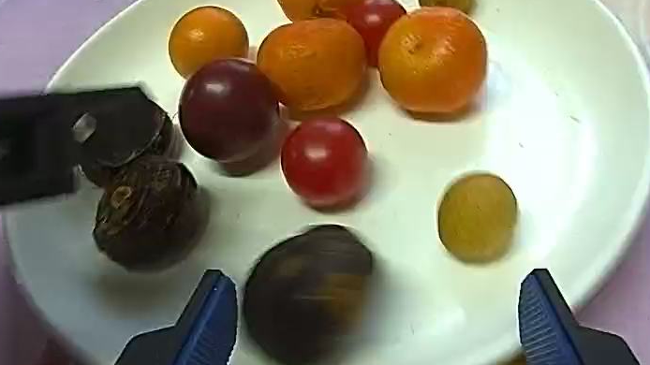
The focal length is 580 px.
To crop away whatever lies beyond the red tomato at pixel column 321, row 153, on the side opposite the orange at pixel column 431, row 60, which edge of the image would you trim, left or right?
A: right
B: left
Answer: B: left
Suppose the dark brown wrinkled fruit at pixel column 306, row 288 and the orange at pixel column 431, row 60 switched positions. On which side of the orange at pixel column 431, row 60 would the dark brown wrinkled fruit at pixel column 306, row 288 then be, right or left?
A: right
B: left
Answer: A: right
